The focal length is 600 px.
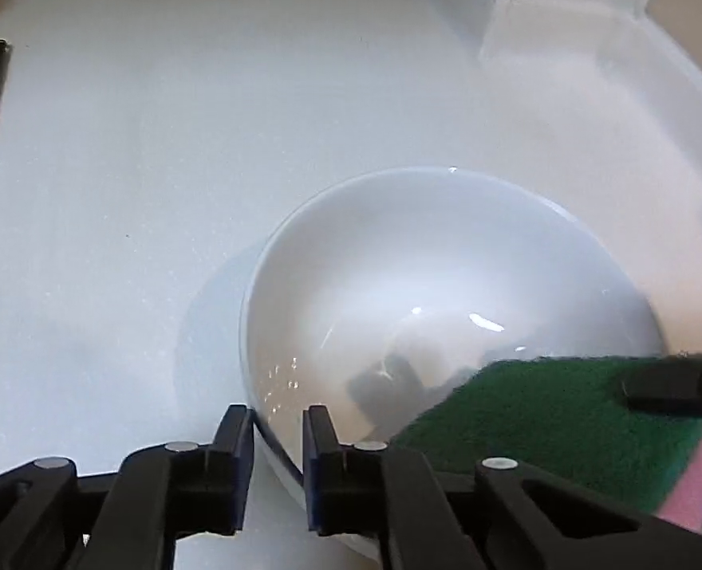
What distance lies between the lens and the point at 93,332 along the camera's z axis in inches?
9.71

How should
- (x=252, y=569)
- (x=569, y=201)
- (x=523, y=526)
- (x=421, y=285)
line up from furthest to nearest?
1. (x=569, y=201)
2. (x=421, y=285)
3. (x=252, y=569)
4. (x=523, y=526)

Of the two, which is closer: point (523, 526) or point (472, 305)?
point (523, 526)

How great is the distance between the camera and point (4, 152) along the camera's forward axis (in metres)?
0.298

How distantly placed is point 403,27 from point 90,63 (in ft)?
0.782

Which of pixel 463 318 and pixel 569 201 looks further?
pixel 569 201

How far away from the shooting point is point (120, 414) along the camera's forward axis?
0.747ft

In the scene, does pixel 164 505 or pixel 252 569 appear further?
pixel 252 569

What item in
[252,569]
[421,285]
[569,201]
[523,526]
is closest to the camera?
[523,526]

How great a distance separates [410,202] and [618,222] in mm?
191

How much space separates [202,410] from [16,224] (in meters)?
0.143

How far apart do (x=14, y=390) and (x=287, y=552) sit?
0.437ft

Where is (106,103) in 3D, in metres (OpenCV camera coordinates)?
(-0.149, -0.113, 0.334)

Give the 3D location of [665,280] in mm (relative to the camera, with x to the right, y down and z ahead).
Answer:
(196, -3, 333)

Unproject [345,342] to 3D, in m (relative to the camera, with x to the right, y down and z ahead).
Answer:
(-0.002, 0.023, 0.238)

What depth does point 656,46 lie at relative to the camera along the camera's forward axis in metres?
0.419

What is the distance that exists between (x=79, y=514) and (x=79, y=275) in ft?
0.674

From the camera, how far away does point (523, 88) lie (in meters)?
0.420

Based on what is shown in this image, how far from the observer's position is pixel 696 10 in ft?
1.255

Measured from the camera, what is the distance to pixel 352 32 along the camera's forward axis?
42.1cm

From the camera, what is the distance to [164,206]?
0.295 m

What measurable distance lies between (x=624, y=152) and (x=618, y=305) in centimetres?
23.7

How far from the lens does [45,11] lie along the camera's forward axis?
385 mm
